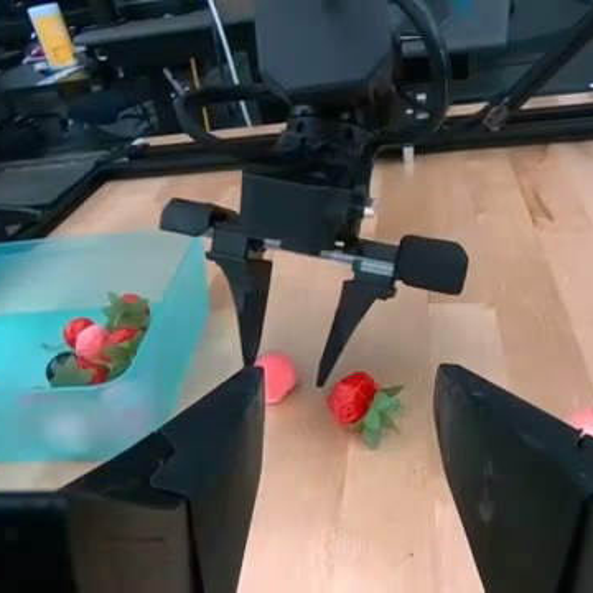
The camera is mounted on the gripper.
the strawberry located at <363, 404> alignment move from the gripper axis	2.5 cm to the right; 10.4 cm down
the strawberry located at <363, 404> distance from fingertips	20.1 cm
